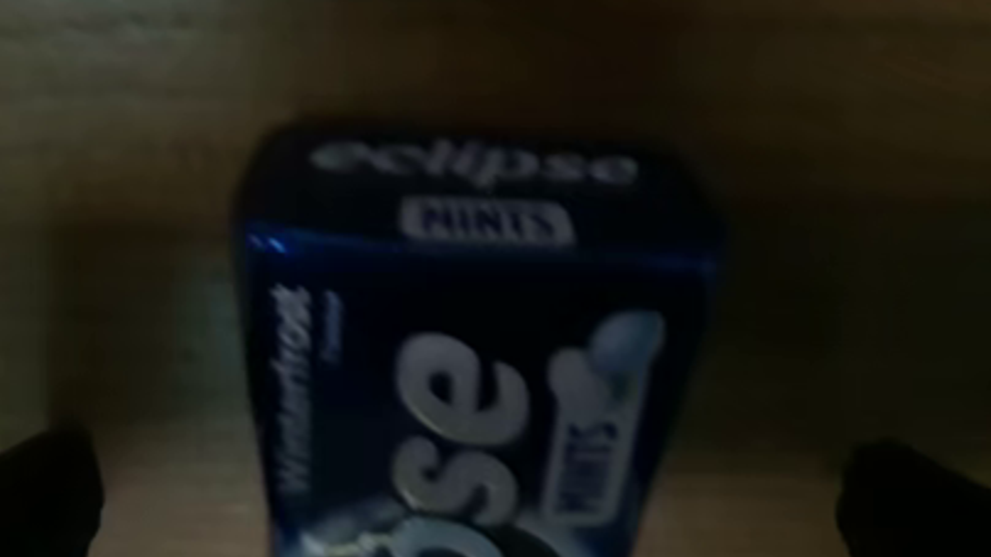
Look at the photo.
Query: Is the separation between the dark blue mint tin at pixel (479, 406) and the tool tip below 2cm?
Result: No
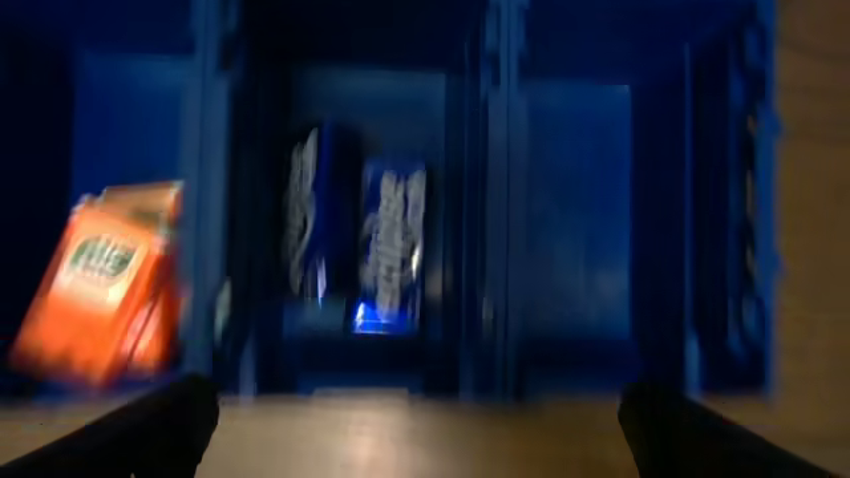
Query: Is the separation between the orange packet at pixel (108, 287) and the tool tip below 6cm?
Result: No
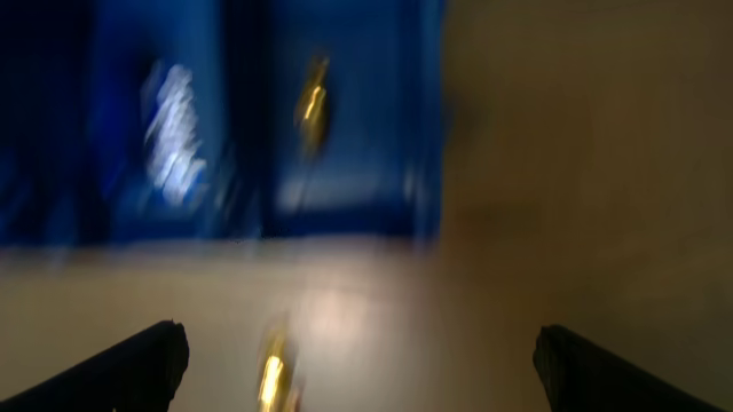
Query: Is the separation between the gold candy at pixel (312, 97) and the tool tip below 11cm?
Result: No
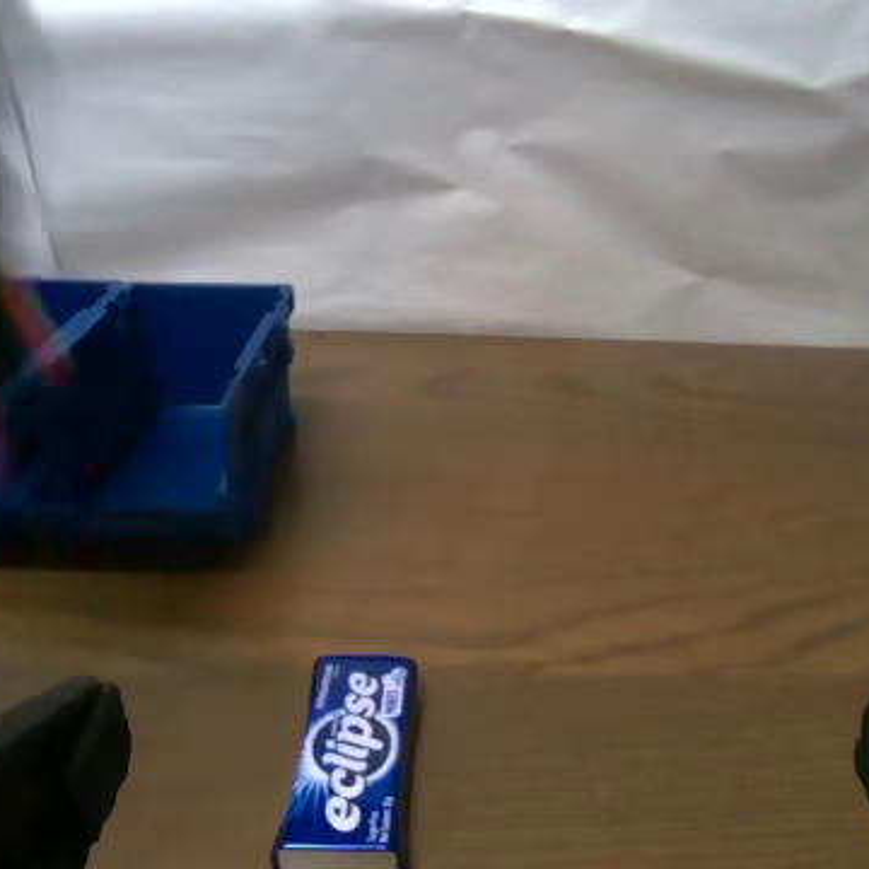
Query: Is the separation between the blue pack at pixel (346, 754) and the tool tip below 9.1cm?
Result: No
